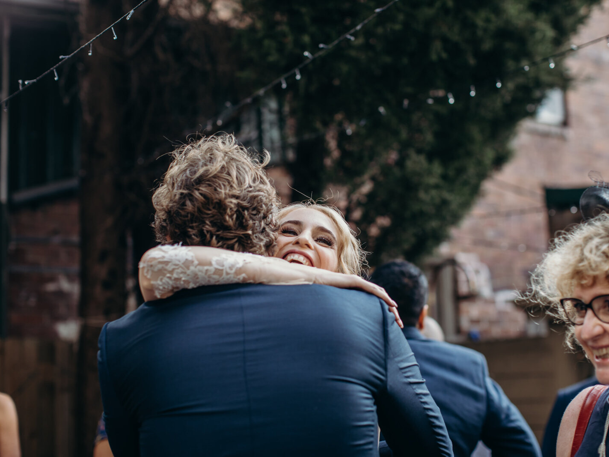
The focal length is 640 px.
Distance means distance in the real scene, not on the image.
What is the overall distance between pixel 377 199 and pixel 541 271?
3798 mm

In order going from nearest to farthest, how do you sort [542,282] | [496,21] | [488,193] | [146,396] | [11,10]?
[146,396] < [542,282] < [496,21] < [11,10] < [488,193]

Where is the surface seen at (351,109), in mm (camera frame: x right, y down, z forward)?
(358, -912, 4922)

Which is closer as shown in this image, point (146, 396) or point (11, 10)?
point (146, 396)

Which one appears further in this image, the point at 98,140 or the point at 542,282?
the point at 98,140

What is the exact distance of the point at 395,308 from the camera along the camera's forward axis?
1640 millimetres

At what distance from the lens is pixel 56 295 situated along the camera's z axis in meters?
6.69

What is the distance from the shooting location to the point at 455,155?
5.82 metres

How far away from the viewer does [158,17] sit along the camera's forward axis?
5.38 metres

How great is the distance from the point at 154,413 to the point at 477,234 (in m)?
8.21

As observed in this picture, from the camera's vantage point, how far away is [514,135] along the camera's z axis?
6556 millimetres

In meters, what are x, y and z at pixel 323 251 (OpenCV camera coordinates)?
(0.06, 0.08, 2.13)

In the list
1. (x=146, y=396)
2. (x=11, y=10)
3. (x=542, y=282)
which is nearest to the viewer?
(x=146, y=396)

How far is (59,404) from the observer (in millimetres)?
5789

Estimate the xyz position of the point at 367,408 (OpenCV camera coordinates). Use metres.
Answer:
(0.14, 0.41, 1.47)

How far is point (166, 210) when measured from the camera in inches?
64.7

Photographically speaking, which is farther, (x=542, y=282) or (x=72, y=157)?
(x=72, y=157)

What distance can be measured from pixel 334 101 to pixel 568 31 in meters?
2.55

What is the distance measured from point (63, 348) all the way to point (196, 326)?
4822 millimetres

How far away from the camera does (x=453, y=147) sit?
578 cm

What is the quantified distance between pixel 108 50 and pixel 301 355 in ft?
13.9

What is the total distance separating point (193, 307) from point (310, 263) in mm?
637

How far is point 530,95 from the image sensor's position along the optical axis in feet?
19.6
